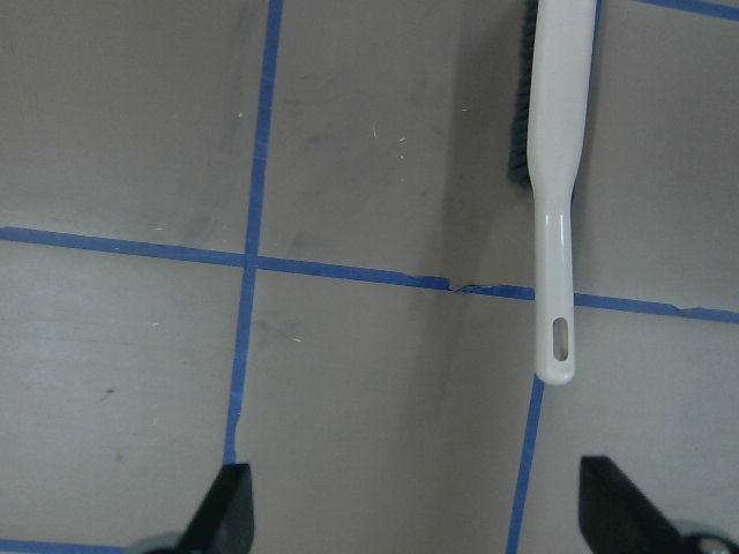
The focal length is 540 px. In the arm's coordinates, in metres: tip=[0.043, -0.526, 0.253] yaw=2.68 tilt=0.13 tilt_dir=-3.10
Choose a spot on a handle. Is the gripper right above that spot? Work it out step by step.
Handle: pixel (555, 299)
Spot straight below the gripper: (354, 339)
Gap right in the image ≈ 0.126 m
Gap up in the image ≈ 0.035 m
Image right, in the arm's axes = (cos(yaw), sin(yaw)) = (cos(2.68), sin(2.68)) = (-0.895, 0.445)
Image up, in the arm's axes = (-sin(yaw), cos(yaw)) = (-0.445, -0.895)
Move = gap right * image right + gap up * image up = 0.126 * (-0.895, 0.445) + 0.035 * (-0.445, -0.895) = (-0.128, 0.025) m
Goal = tip + move = (0.043, -0.526) + (-0.128, 0.025) = (-0.085, -0.501) m
Length of the move = sqrt((-0.128)^2 + 0.025^2) = 0.130 m
Lined up (within 0.02 m)? 0.130 >= 0.02, so no
